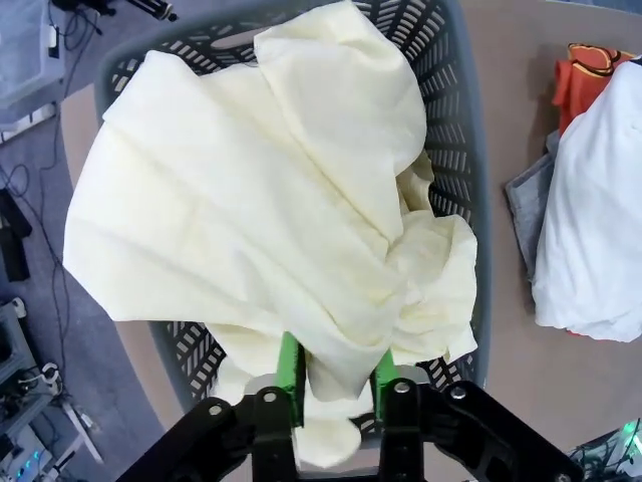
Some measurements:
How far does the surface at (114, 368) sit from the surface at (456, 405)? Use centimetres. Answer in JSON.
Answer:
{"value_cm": 180.3}
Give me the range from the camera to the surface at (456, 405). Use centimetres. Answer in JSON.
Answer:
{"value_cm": 9.1}
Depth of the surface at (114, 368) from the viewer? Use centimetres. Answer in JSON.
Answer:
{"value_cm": 147.6}
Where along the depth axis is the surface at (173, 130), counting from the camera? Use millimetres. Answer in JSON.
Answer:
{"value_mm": 152}
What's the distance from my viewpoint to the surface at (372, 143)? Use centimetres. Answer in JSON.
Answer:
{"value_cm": 17.7}
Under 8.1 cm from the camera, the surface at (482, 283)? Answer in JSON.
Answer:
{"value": false}
